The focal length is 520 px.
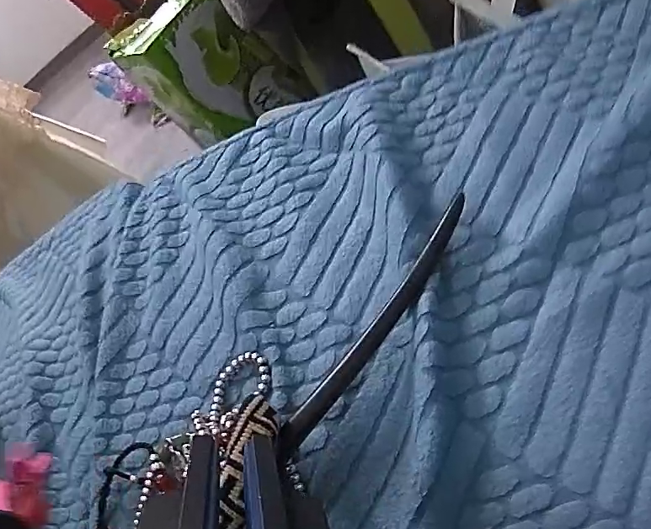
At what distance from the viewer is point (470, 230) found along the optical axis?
0.181 metres

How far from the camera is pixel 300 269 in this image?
20.5 cm

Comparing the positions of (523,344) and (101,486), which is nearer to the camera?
(523,344)

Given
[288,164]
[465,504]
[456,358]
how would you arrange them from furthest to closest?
1. [288,164]
2. [456,358]
3. [465,504]

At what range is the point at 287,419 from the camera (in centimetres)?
17.3

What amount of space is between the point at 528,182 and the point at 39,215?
2.370 feet

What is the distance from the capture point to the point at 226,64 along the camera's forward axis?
69.1cm

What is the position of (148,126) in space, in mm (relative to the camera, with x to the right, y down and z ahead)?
(-436, -359, 1233)

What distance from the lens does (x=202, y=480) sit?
3.73 inches

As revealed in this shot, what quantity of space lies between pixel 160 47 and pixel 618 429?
0.654 m

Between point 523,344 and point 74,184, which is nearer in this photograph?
point 523,344

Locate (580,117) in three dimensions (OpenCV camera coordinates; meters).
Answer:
(0.103, -0.059, 0.182)

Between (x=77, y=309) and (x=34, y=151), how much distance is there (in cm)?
57.5

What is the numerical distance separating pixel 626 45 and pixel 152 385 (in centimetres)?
26.0

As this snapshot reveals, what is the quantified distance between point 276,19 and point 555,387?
55.4 centimetres

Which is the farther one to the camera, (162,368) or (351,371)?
(162,368)

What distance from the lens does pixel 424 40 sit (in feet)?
1.756

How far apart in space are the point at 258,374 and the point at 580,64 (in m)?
0.188

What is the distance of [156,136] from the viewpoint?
1185 millimetres

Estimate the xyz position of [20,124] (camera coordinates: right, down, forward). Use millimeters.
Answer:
(-458, -231, 681)

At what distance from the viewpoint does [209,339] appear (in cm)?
20.9

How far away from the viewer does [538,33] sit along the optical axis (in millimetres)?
211

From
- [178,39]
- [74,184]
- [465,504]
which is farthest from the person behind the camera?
[74,184]
